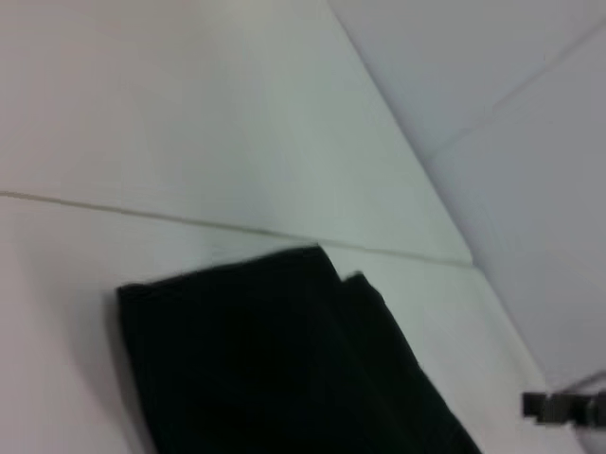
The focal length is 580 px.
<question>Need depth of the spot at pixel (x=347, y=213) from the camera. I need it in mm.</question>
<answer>624mm</answer>
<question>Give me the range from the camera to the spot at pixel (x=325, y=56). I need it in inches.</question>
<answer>34.4in</answer>
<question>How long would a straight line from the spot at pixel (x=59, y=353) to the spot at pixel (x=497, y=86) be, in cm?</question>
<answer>75.9cm</answer>
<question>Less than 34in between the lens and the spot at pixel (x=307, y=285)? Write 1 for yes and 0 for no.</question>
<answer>1</answer>
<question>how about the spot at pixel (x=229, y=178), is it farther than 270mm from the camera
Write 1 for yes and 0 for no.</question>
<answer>1</answer>
